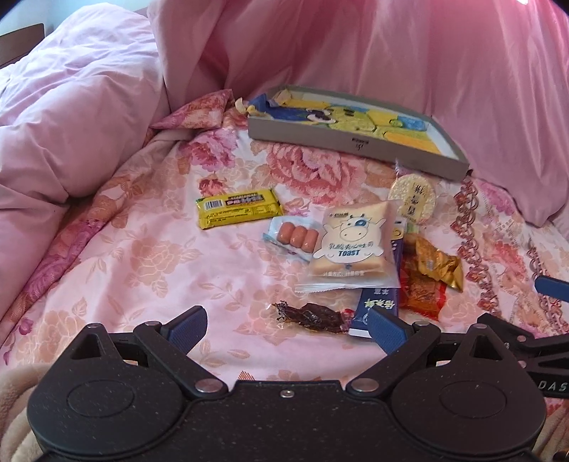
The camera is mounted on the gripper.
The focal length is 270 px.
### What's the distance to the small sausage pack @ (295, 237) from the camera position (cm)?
I'd say 31.3 cm.

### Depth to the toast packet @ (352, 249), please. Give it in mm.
The depth is 268 mm.

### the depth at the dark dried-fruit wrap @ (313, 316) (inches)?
That's 9.4 in.

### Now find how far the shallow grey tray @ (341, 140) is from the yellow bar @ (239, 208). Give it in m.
Best guess: 0.172 m.

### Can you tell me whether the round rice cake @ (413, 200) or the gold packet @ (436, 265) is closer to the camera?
It's the gold packet.

